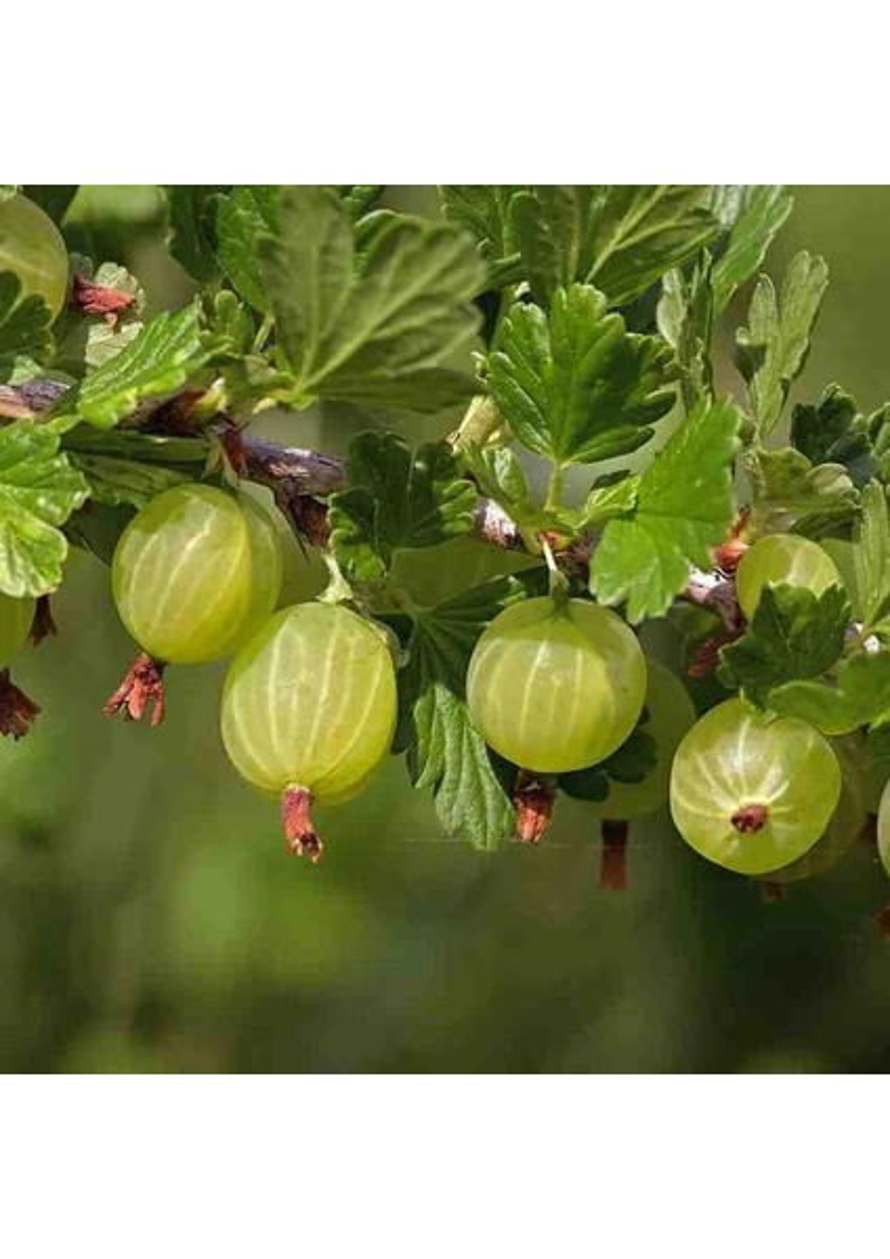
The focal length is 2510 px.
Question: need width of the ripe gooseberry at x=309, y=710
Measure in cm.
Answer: 1.7 cm

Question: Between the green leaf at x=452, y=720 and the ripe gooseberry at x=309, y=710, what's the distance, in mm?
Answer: It comes to 21 mm.

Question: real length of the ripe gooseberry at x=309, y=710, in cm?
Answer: It comes to about 2.5 cm.

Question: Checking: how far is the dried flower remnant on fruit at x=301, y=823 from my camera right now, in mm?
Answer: Approximately 254 mm.

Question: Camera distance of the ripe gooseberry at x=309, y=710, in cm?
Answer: Roughly 25.1 cm from the viewpoint.

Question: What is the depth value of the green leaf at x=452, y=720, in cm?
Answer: I'd say 26.7 cm.

